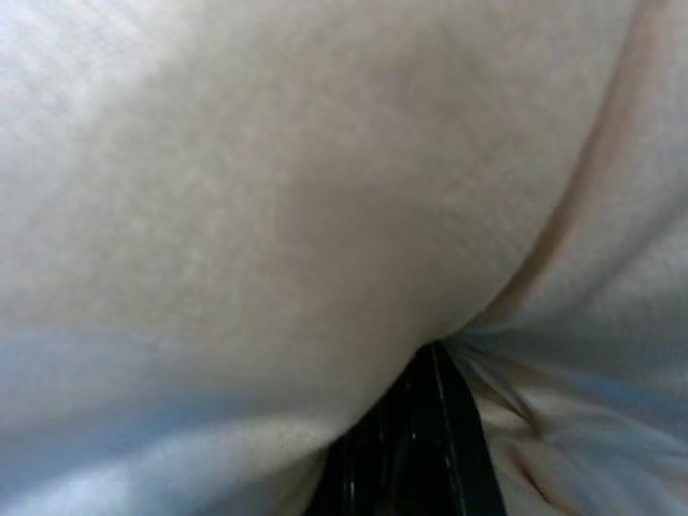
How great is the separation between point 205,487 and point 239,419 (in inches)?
0.42

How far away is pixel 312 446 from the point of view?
6.2 centimetres

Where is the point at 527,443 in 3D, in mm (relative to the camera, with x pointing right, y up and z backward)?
(40, -40, -95)

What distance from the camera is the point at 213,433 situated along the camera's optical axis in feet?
0.20

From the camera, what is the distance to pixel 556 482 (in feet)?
0.30

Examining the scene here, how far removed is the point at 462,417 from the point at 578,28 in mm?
62

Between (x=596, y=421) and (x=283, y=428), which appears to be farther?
(x=596, y=421)

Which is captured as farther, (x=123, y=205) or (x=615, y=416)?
(x=615, y=416)

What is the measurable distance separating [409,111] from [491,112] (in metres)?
0.01

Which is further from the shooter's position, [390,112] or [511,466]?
[511,466]

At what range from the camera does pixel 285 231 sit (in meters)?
0.06

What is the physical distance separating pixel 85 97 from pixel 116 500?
55 millimetres

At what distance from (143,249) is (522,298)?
52mm

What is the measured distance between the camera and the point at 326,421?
6.3 cm

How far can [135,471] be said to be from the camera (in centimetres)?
6.3

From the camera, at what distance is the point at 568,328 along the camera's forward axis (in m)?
0.08

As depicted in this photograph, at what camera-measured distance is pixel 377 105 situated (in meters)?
0.06

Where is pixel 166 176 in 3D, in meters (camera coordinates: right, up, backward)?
(-0.021, 0.010, -0.052)

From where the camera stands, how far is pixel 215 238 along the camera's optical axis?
0.170 ft

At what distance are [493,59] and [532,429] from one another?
76 mm

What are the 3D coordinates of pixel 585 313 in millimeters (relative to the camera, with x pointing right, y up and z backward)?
(40, -9, -73)
